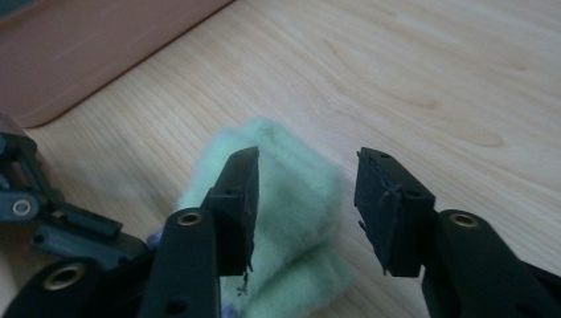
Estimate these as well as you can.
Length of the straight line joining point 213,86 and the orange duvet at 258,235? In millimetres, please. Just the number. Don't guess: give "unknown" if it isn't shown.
unknown
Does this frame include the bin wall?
yes
